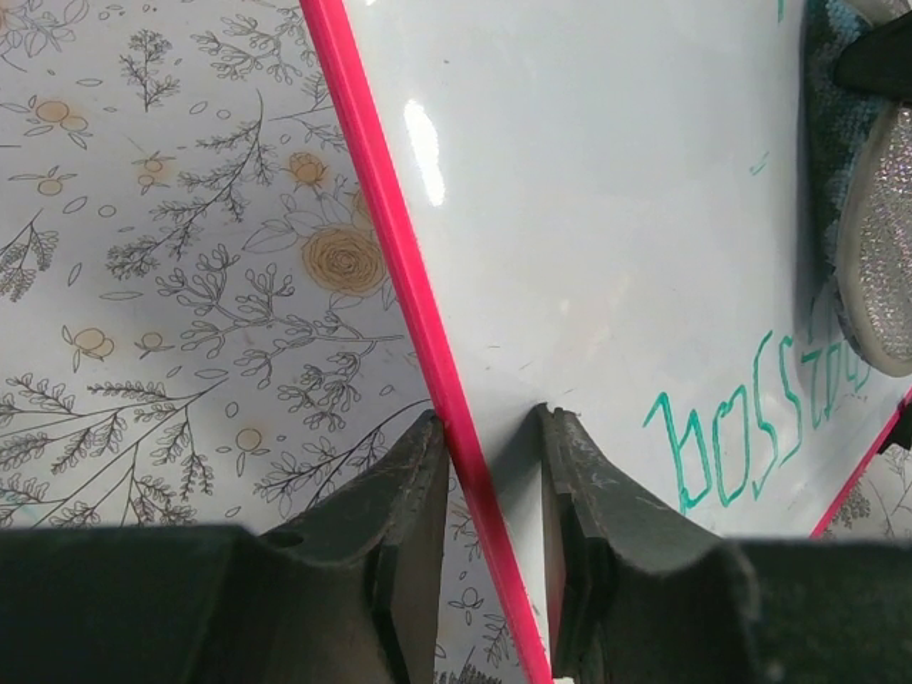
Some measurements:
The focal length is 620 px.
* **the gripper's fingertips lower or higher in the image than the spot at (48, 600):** Higher
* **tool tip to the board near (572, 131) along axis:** 4.2 cm
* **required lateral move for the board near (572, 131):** Right
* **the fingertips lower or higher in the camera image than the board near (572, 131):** Lower
